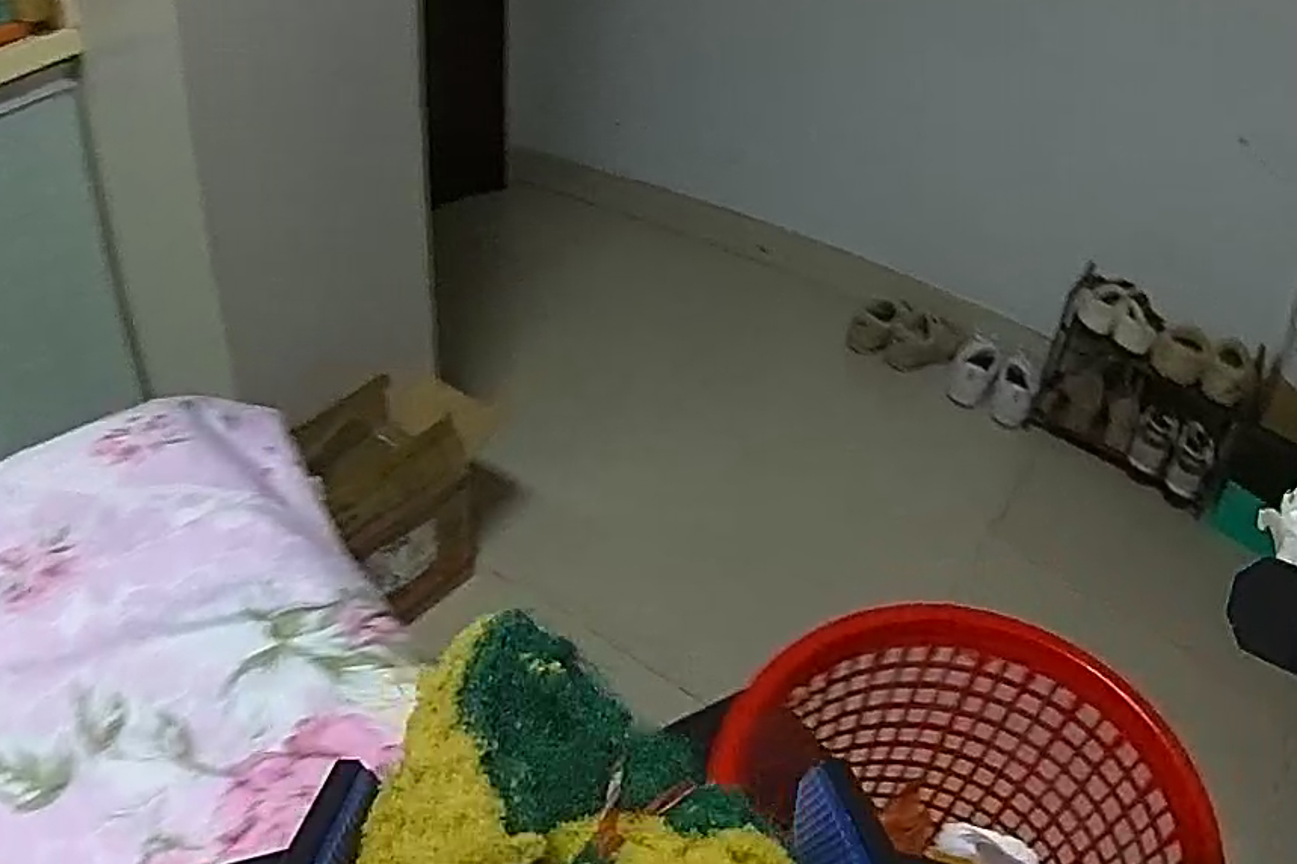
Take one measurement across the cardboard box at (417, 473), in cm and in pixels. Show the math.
Physical size ≈ 28.3 cm
Endpoints: (362, 385), (473, 562)
Apparent size = √((473 − 362)² + (562 − 385)²) = 209 px
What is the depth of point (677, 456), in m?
1.525
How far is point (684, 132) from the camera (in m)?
2.064
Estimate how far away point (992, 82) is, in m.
1.529
